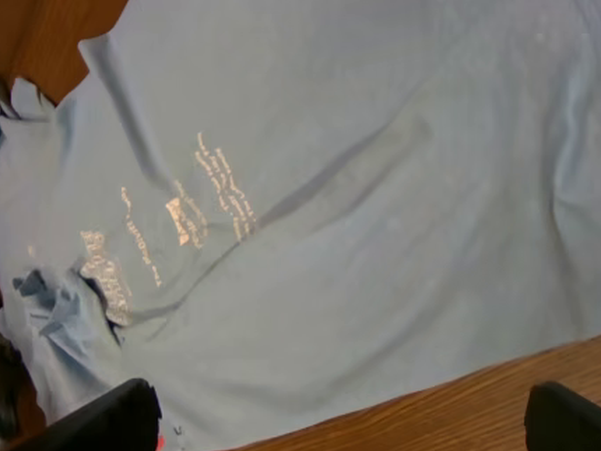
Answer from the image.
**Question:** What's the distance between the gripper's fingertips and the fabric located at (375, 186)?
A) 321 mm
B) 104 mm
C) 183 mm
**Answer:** C) 183 mm

